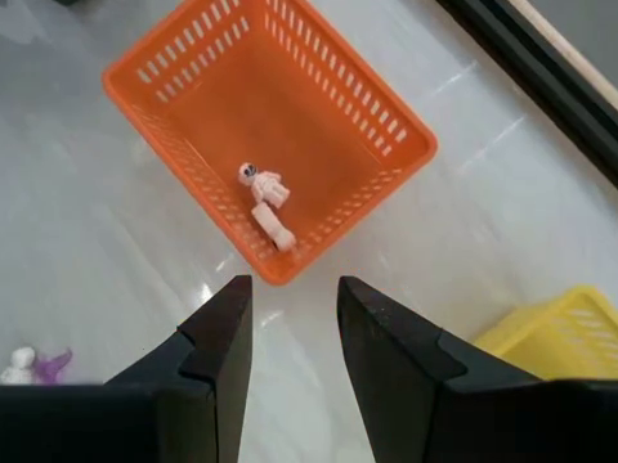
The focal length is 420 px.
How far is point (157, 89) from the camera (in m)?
0.261
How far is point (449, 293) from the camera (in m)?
0.262
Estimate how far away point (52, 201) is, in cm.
28.9
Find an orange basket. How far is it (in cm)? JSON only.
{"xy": [363, 95], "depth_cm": 23.5}
